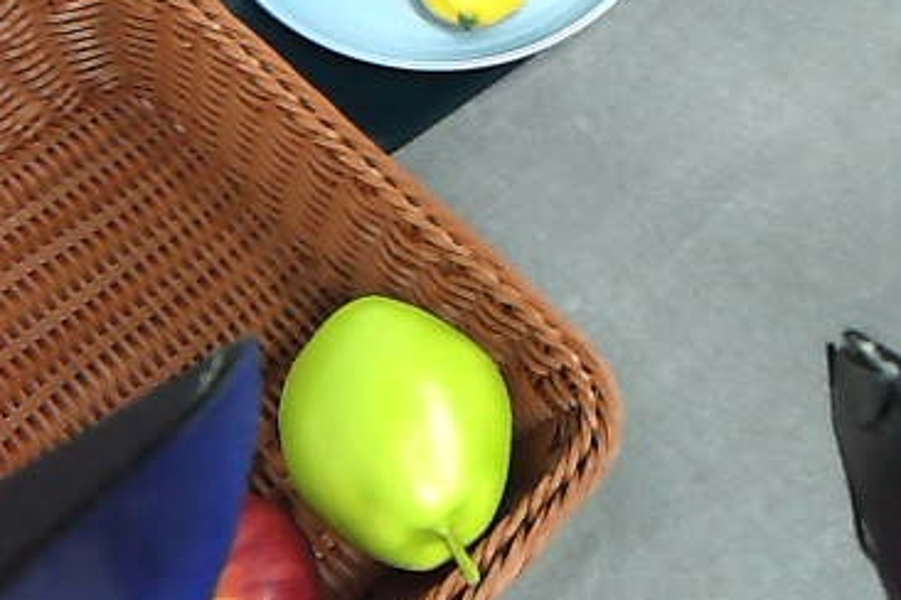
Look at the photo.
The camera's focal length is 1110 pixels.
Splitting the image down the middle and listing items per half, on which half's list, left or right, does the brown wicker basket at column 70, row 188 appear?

left

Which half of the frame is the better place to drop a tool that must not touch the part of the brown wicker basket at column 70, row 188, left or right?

right

